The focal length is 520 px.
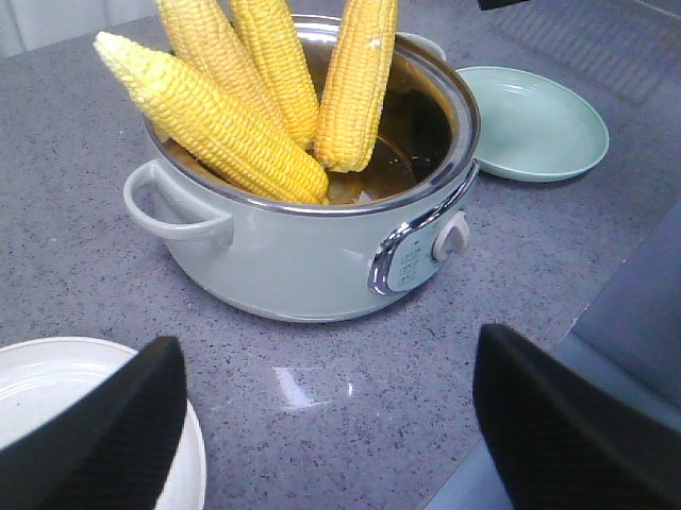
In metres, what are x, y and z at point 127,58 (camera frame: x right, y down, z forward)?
(-0.112, -0.099, 0.299)

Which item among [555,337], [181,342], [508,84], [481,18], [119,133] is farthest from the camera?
[481,18]

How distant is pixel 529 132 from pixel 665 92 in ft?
0.821

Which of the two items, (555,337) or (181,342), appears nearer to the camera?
(181,342)

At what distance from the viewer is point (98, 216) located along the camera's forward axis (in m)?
0.467

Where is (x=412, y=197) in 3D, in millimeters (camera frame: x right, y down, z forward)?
(52, -22, 321)

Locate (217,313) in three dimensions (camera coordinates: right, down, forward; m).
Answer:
(-0.085, 0.062, 0.409)

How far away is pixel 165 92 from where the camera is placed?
30.8 cm

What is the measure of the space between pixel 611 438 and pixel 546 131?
22.93 inches

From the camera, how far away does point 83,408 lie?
8.6cm

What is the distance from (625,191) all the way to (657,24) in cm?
45.8

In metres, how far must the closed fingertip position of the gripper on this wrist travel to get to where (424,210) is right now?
0.220

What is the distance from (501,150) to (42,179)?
45.8 cm

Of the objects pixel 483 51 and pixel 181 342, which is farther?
pixel 483 51

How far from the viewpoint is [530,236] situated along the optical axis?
1.629 feet

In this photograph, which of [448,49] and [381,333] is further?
[448,49]

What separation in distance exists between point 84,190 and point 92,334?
158 millimetres

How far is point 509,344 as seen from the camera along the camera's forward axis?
104 millimetres

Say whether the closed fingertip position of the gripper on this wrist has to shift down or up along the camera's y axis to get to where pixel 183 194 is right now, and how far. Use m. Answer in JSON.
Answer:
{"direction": "up", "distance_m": 0.054}

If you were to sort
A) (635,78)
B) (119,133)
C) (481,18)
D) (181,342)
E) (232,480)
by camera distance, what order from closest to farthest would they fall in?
(232,480) → (181,342) → (119,133) → (635,78) → (481,18)

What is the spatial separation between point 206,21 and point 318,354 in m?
0.251

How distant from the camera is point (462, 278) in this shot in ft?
1.488

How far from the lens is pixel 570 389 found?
3.45 inches

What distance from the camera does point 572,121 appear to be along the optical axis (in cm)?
60.3

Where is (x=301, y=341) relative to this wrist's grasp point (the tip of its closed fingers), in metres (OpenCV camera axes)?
(-0.019, 0.052, 0.279)

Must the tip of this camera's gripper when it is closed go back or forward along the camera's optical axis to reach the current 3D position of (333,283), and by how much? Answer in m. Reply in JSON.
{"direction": "forward", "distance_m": 0.225}

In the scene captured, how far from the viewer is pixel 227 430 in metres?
0.351
